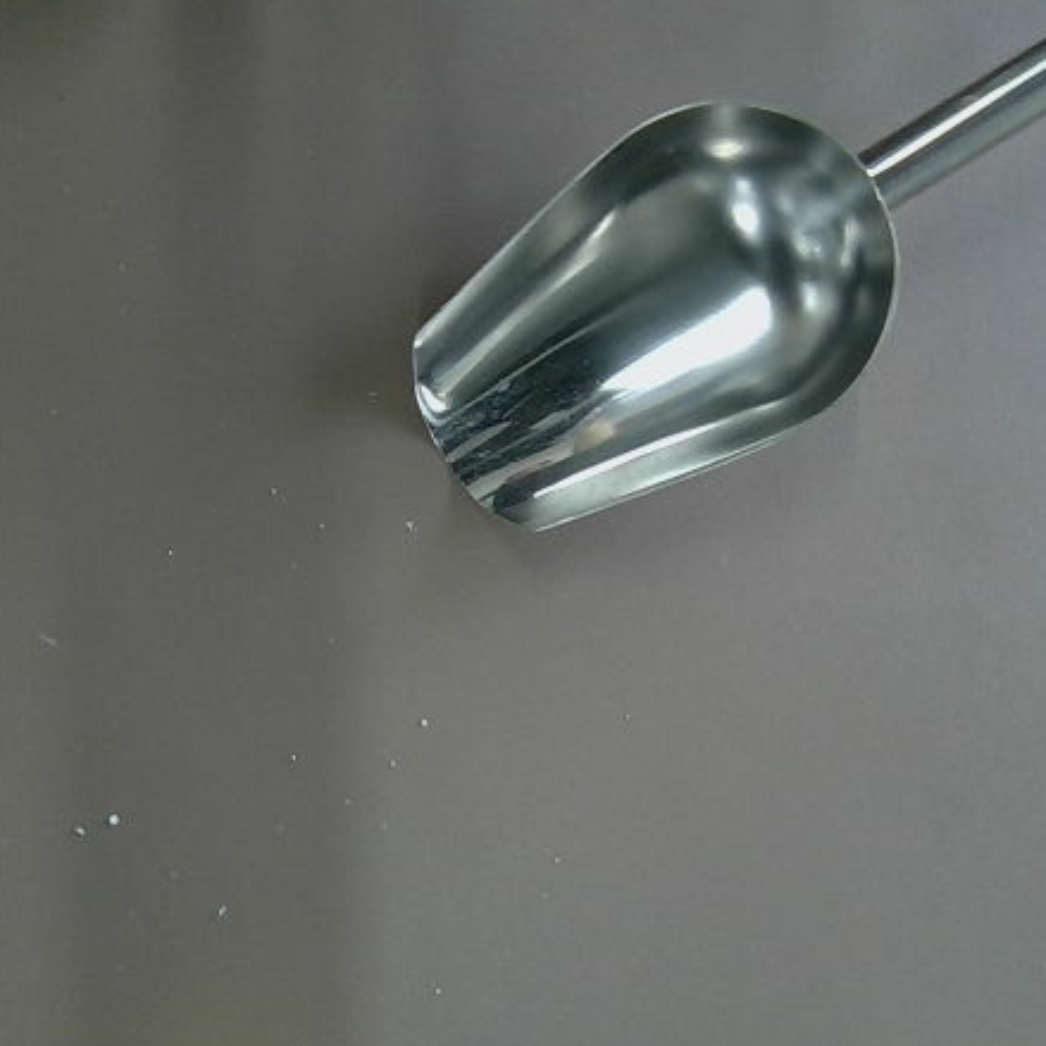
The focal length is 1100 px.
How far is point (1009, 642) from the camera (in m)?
0.357
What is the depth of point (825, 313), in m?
0.320
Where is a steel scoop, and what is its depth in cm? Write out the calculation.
Position in the image: (646, 310)
Endpoints: (708, 102), (886, 324)
Size in pixels = √((886 - 708)² + (324 - 102)²) = 285 px
True size ≈ 8.1 cm
Distance from the camera = focal length · true size / size in pixels = 1100 · 8.1 / 285 = 31.3 cm
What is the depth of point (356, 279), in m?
0.346
